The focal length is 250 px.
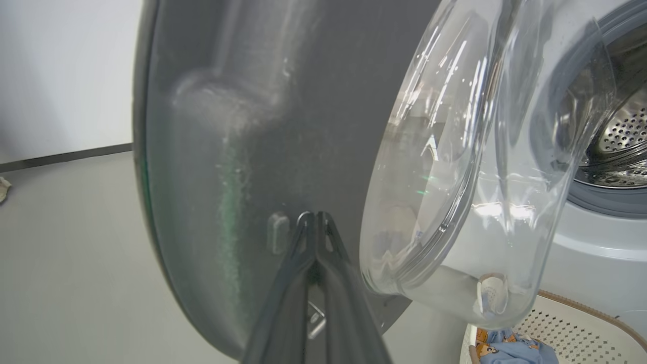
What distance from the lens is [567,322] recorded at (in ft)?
1.43

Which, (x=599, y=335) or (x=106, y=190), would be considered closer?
(x=599, y=335)

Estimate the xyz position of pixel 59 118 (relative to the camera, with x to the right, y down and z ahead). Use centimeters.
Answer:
(-117.5, -25.7, 108.2)

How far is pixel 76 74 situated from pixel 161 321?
1.11 m

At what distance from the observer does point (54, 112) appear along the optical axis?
1063 mm

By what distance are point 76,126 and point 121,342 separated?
1090 millimetres

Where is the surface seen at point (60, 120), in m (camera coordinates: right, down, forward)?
(-1.174, -0.251, 1.086)

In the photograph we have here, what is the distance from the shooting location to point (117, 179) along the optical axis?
1.06 m

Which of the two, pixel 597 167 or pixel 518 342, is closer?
pixel 518 342

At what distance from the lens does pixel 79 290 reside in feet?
2.07

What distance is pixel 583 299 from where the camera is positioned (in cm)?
46.2

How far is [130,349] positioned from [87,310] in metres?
0.19

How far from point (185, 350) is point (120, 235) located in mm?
491

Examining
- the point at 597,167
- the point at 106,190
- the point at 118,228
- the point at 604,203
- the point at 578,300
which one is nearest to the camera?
the point at 604,203

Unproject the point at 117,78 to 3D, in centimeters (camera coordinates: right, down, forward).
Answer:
(-89.0, -42.5, 107.0)

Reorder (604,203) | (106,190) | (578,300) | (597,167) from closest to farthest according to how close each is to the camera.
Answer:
1. (604,203)
2. (578,300)
3. (597,167)
4. (106,190)

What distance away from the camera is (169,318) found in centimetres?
56.1

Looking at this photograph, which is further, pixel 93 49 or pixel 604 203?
pixel 93 49

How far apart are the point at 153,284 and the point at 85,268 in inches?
9.60

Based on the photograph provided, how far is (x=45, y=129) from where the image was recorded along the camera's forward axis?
1.07m

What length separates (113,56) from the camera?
1025 mm

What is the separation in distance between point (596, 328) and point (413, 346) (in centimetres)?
31.8

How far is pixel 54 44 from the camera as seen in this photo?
93.8 cm
